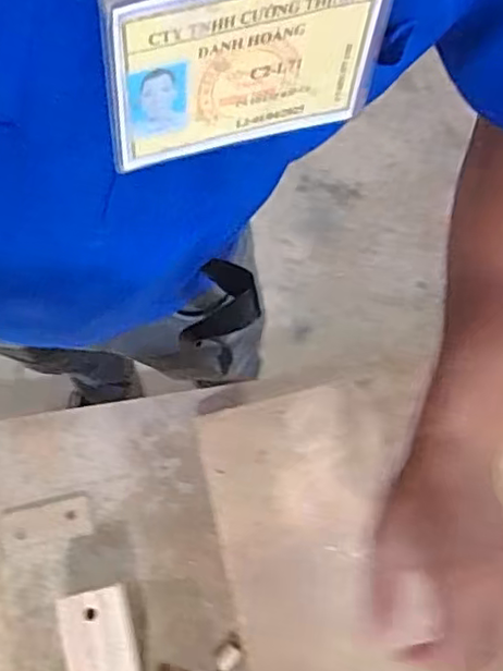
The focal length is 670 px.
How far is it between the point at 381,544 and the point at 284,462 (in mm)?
152

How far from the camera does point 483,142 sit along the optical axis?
0.45m

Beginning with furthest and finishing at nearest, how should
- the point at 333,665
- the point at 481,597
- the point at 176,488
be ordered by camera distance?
1. the point at 176,488
2. the point at 333,665
3. the point at 481,597

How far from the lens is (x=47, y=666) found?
543 mm

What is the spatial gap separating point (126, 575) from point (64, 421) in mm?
150

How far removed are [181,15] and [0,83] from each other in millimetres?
63

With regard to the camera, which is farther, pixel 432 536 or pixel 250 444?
pixel 250 444

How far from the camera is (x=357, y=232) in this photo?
1.61m

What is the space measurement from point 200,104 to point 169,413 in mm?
419

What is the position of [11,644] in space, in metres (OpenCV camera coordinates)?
(-0.205, 0.263, 0.544)

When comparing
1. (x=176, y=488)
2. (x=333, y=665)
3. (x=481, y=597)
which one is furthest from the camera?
(x=176, y=488)

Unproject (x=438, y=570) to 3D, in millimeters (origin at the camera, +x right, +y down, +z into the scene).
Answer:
(108, 140, 406)

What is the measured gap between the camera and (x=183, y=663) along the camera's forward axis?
0.55 meters

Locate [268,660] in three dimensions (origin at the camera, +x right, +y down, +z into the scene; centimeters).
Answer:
(1.1, 27.0, 55.0)

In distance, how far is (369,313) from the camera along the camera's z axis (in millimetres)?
1549

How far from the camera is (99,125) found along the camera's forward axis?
0.23m

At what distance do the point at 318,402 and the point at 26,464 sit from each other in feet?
0.89

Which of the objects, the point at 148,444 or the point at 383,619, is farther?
the point at 148,444

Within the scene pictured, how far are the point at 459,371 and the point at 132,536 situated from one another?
31.6 centimetres

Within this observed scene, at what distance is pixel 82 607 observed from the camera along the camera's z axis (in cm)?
51.6

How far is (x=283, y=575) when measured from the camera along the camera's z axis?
56.9 centimetres

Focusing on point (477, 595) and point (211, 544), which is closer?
point (477, 595)

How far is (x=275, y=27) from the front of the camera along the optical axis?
21.8 cm
